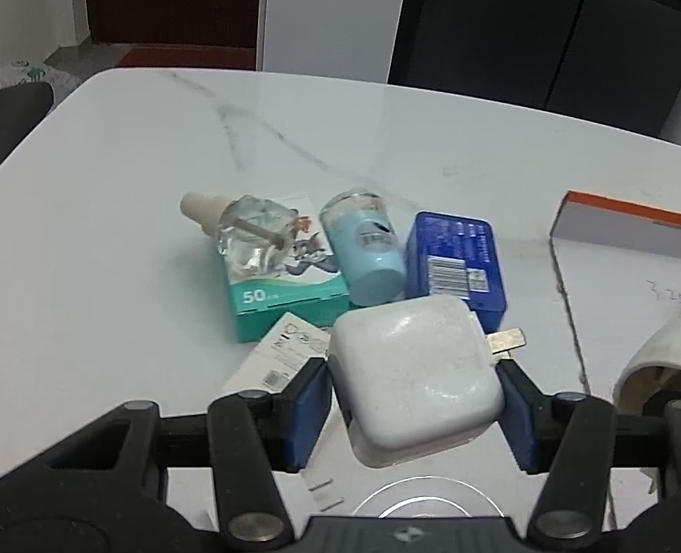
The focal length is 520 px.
[request] How far away does the point at x=622, y=403 sit from the point where this was shot? Use centimeters.
[reply] 14.6 cm.
[request] Check the photo: how much farther is the point at x=261, y=136 than the point at x=302, y=394? Use centimeters.
[reply] 35.8 cm.
[request] camera to the point at x=647, y=382 distance pls
Use centimeters.
[reply] 14.0 cm.
[request] Need depth of the point at x=246, y=240 from the camera. Use centimeters.
[reply] 30.6 cm.
[request] How far into the scene is the point at x=157, y=33, counting from the camera? Use centimeters.
[reply] 211.5 cm.
[request] What's the camera depth reading for the point at x=49, y=365? Use centimeters.
[reply] 29.0 cm.
